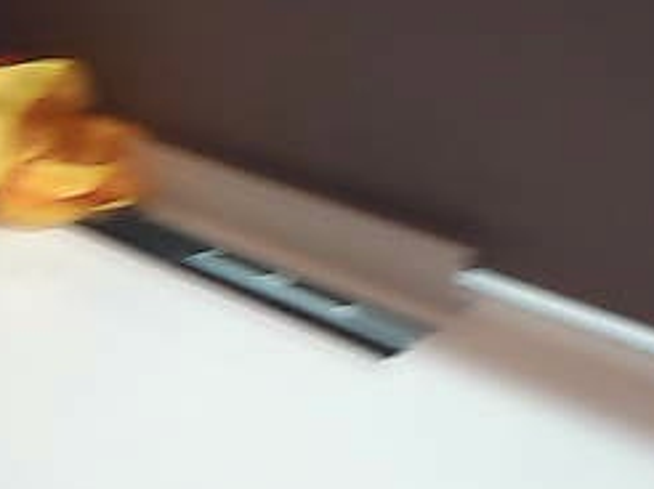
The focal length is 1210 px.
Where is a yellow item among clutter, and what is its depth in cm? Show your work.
Pixel: (49, 163)
Endpoints: (13, 64), (26, 223)
Apparent size = sqrt((26 - 13)**2 + (223 - 64)**2) = 160 px
Physical size ~ 13.9 cm
Depth = focal length * physical size / apparent size = 1210 * 13.9 / 160 = 105.1 cm
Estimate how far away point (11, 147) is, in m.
1.07
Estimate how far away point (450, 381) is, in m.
0.83
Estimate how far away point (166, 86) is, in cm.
106.4
